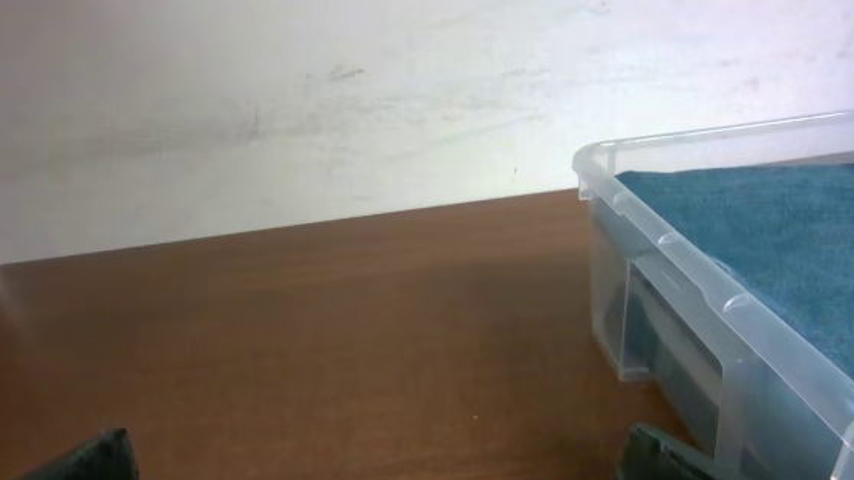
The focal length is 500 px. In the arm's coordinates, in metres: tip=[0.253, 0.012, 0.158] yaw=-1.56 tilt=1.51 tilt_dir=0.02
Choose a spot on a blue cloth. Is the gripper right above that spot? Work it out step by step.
Blue cloth: at (775, 219)
Where the gripper would land: below the picture
Offset right in the picture ≈ 0.223 m
Offset up in the picture ≈ 0.202 m
Picture right, in the arm's axes = (cos(yaw), sin(yaw)) = (cos(-1.56), sin(-1.56)) = (0.011, -1.000)
Picture up, in the arm's axes = (-sin(yaw), cos(yaw)) = (1.000, 0.011)
Move = offset right × picture right + offset up × picture up = 0.223 × (0.011, -1.000) + 0.202 × (1.000, 0.011) = (0.204, -0.221) m
Goal = tip + move = (0.253, 0.012) + (0.204, -0.221) = (0.457, -0.209) m
Length of the move = √(0.204² + (-0.221)²) = 0.301 m
Lined up (within 0.02 m)? 0.301 ≥ 0.02, so no
